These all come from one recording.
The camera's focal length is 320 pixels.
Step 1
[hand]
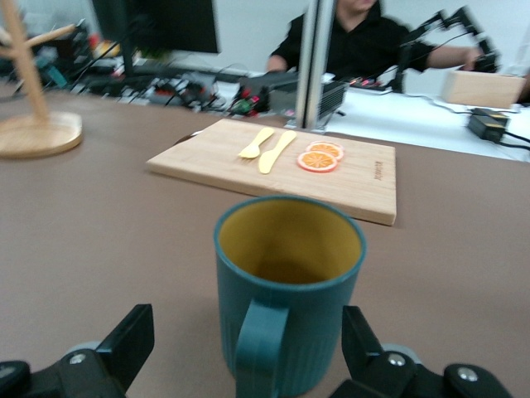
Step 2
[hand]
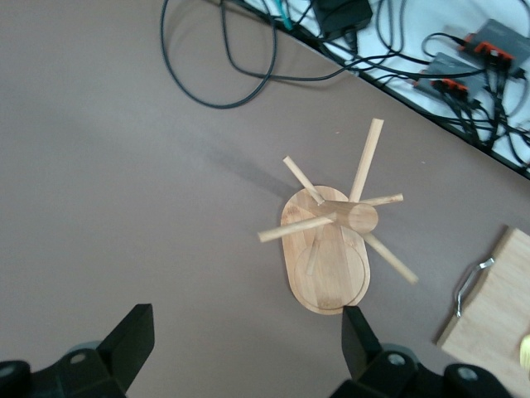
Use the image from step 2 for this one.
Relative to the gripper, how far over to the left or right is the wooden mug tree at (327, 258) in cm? Probably 11.1 cm right.
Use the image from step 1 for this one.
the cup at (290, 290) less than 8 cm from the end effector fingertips Yes.
